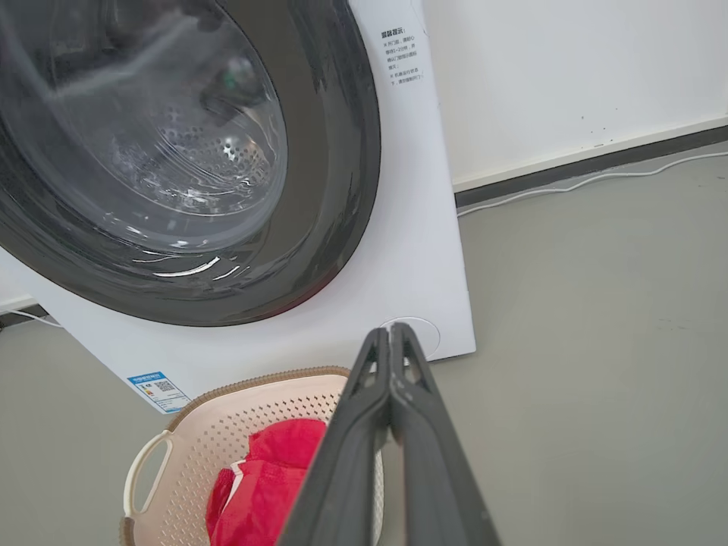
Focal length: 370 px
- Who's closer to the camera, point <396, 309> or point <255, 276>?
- Point <255, 276>, by the look of it.
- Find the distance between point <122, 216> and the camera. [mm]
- I'd say 464 mm.
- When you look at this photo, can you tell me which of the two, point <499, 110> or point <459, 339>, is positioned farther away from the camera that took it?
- Point <499, 110> lies farther out.
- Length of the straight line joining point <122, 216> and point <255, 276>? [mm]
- They're about 177 mm apart.
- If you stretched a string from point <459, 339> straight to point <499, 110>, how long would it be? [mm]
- Looks like 551 mm.
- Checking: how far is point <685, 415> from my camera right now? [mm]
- Maybe 444 mm.
